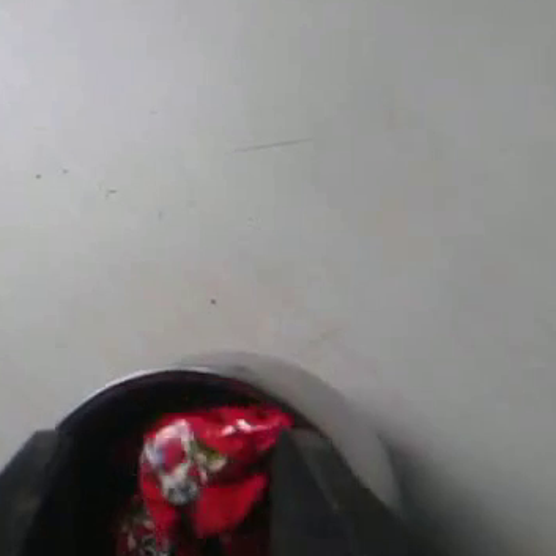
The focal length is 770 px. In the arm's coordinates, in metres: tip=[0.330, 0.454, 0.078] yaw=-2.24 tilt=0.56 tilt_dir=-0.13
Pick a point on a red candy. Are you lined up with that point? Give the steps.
Red candy: at (205, 462)
Where the gripper would land: (207, 470)
Offset right in the image ≈ -0.001 m
Offset up in the image ≈ 0.001 m
Image right, in the arm's axes = (cos(yaw), sin(yaw)) = (cos(-2.24), sin(-2.24)) = (-0.620, -0.784)
Image up, in the arm's axes = (-sin(yaw), cos(yaw)) = (0.784, -0.620)
Move = offset right * image right + offset up * image up = -0.001 * (-0.620, -0.784) + 0.001 * (0.784, -0.620) = (0.001, 0.000) m
Goal = tip + move = (0.330, 0.454) + (0.001, 0.000) = (0.331, 0.454) m
Length of the move = sqrt(0.001^2 + 0.000^2) = 0.001 m
Lined up (within 0.02 m)? 0.001 < 0.02, so yes
